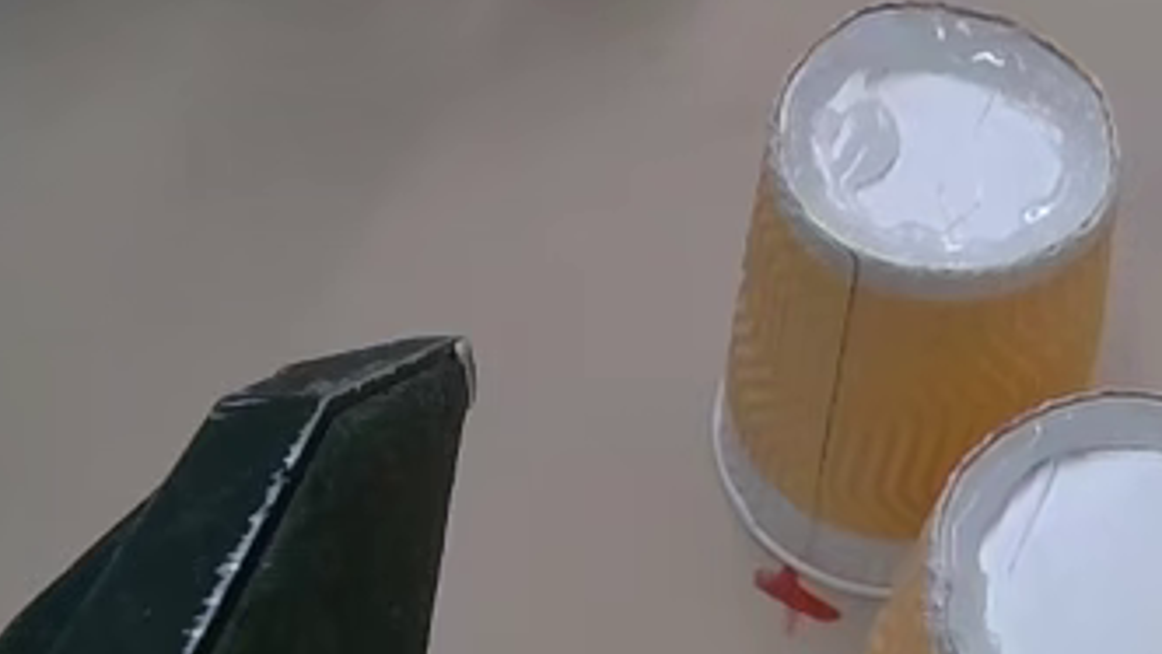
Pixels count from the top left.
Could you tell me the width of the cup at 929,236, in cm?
5.9 cm
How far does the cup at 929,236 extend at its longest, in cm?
10.6 cm
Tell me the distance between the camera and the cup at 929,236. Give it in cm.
19.9 cm
